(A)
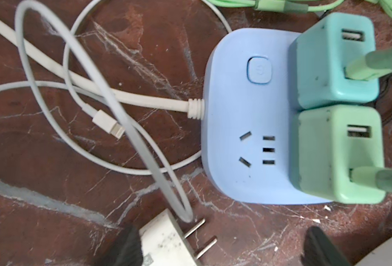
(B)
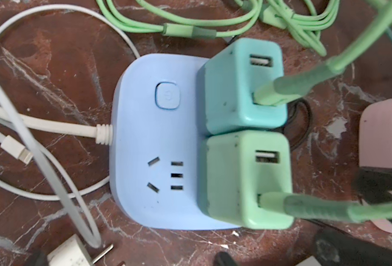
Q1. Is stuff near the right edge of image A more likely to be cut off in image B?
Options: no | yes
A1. no

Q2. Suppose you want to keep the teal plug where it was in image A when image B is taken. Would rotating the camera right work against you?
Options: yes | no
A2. yes

